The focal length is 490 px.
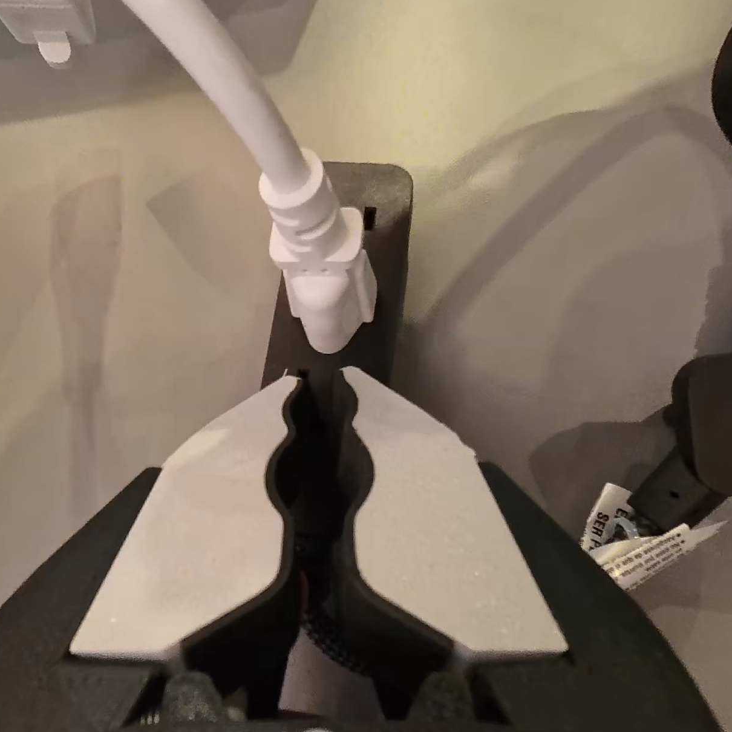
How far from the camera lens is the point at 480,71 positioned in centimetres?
21.5

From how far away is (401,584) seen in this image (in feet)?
0.225

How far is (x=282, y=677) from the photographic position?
136mm

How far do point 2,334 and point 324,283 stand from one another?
143mm

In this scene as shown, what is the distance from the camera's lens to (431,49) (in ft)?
0.722

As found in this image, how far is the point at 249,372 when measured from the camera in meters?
0.173

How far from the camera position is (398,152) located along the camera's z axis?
0.203m

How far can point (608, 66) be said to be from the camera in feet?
0.697

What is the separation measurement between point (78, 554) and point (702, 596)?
0.165m

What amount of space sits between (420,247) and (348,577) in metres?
0.141

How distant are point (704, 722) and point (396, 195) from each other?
0.150 m

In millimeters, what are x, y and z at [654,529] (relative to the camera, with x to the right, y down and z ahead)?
(73, 42, 127)

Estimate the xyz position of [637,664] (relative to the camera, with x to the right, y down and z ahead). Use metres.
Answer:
(0.034, 0.038, 0.061)

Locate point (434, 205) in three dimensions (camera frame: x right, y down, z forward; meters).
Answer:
(0.024, -0.058, 0.194)

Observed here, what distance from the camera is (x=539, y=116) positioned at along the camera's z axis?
0.677 feet

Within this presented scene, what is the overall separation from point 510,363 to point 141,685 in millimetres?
145

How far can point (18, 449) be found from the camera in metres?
0.164
